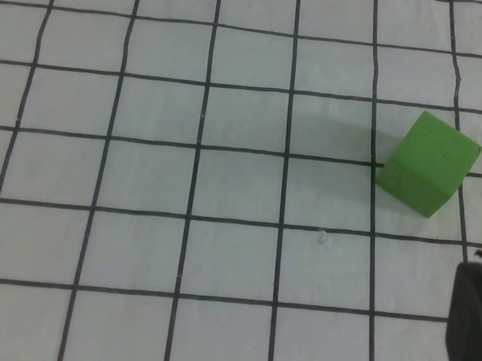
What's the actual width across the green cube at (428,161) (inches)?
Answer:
approx. 1.4 in
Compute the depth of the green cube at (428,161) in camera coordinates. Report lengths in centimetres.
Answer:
approx. 27.5 cm
